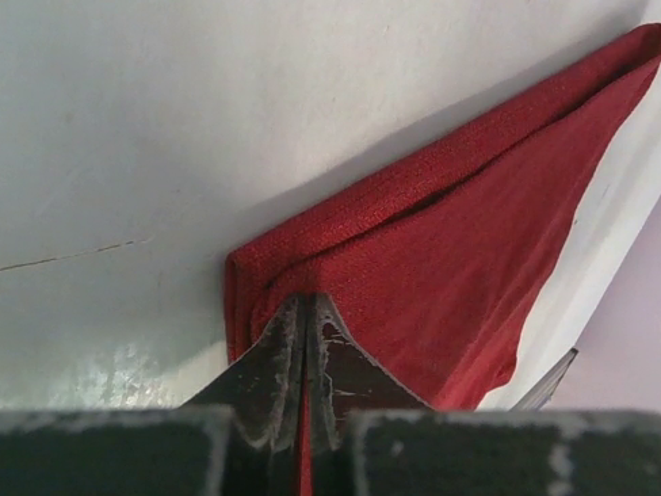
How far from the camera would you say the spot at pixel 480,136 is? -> roughly 7.0 inches
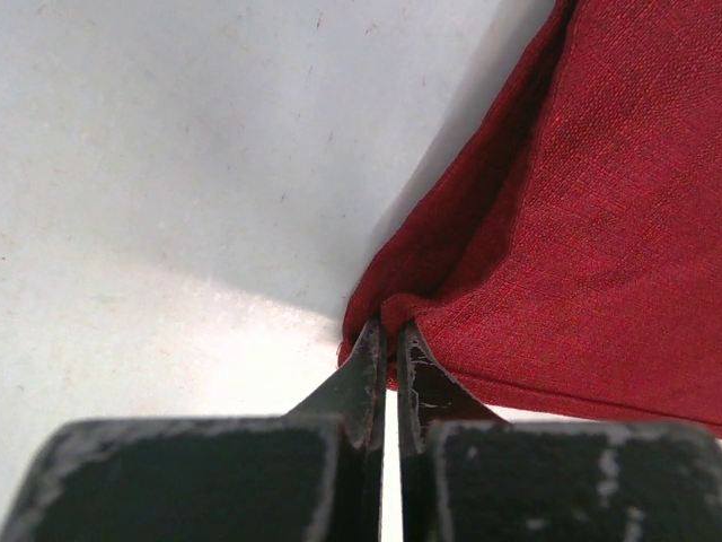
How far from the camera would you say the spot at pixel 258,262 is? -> roughly 5.0 inches
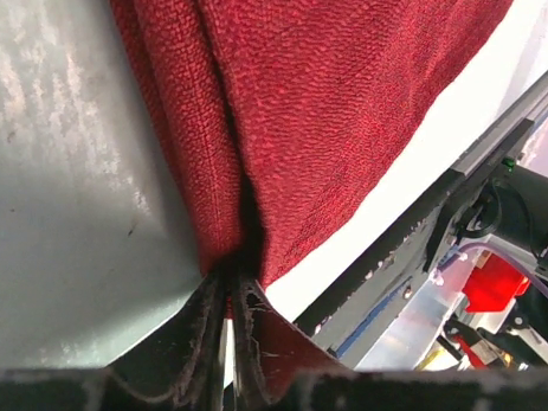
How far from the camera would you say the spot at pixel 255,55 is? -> roughly 4.2 inches
